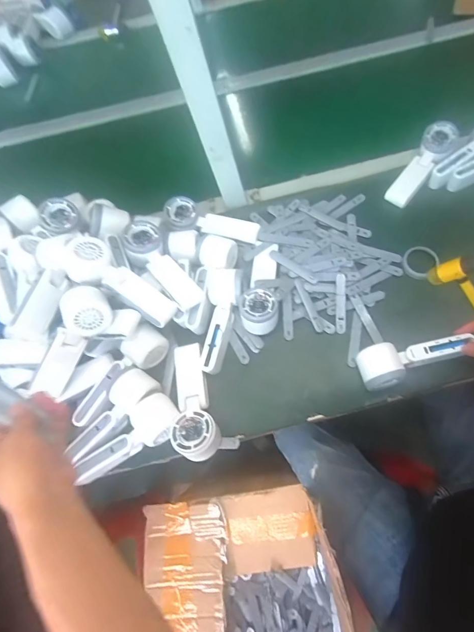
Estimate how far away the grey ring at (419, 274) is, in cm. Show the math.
Edge pixels: (401, 262), (439, 262)
True size ≈ 6.5 cm
Size in the image = 439 − 401 = 38 px
Focal length ≈ 340 px
Distance = focal length × true size ÷ size in the image = 340 × 6.5 ÷ 38 = 58.2 cm
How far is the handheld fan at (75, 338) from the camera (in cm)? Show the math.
Edge pixels: (94, 287), (54, 398)
True size ≈ 17.0 cm
Size in the image = √((94 − 54)² + (398 − 287)²) = 118 px
Distance = focal length × true size ÷ size in the image = 340 × 17.0 ÷ 118 = 49.0 cm
